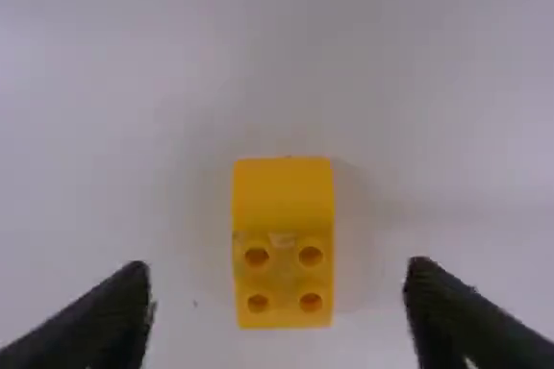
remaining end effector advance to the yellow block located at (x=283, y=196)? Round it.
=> 2 centimetres.
